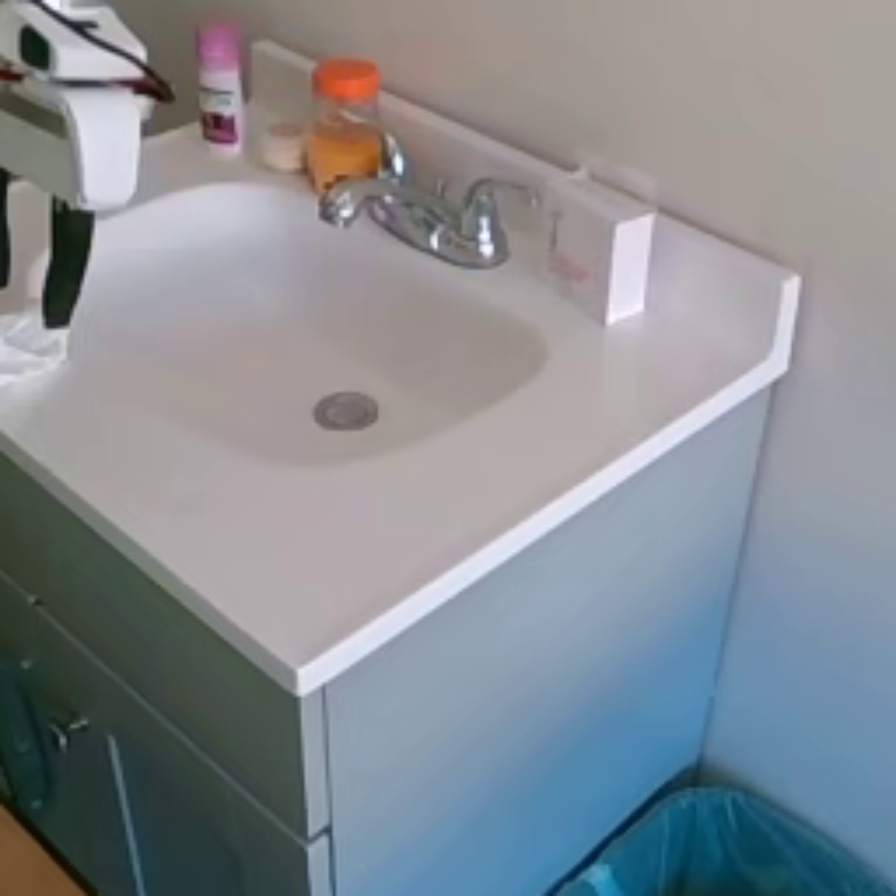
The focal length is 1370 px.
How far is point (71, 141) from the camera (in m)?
0.855
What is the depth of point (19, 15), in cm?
84.3
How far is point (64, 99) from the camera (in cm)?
84.0
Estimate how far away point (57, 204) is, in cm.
89.4
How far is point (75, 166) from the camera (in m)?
0.856
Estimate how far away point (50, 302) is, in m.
0.922
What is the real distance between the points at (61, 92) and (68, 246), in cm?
11.1
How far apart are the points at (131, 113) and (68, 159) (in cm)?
4.9
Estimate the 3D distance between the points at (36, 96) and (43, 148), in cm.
3.3
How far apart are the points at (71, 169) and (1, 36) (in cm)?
9.1
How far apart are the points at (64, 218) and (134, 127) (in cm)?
8.0
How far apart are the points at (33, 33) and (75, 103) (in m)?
0.050
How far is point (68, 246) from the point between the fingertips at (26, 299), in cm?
8.0
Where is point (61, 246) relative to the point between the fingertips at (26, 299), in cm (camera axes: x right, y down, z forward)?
4.4, -2.9, -6.1
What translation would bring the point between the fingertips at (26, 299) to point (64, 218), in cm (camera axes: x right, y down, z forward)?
4.9, -4.6, -7.1
